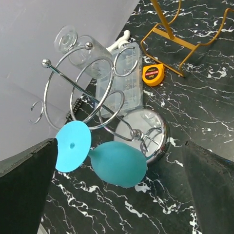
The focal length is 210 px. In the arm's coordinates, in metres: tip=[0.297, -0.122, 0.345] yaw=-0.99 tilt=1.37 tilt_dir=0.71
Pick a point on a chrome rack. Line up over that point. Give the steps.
Chrome rack: at (151, 127)
Going straight down, the gripper lands at: (207, 192)
Gap right in the picture ≈ -0.100 m
Gap up in the picture ≈ 0.152 m
Picture right, in the arm's axes = (cos(yaw), sin(yaw)) = (cos(-0.99), sin(-0.99)) = (0.549, -0.836)
Picture up, in the arm's axes = (-sin(yaw), cos(yaw)) = (0.836, 0.549)
Move = gap right × picture right + gap up × picture up = -0.100 × (0.549, -0.836) + 0.152 × (0.836, 0.549) = (0.072, 0.167) m
Target = tip + move = (0.297, -0.122) + (0.072, 0.167) = (0.369, 0.045) m
Distance to move = √(0.072² + 0.167²) = 0.182 m
Lined up before moving (within 0.02 m)? 0.182 ≥ 0.02, so no
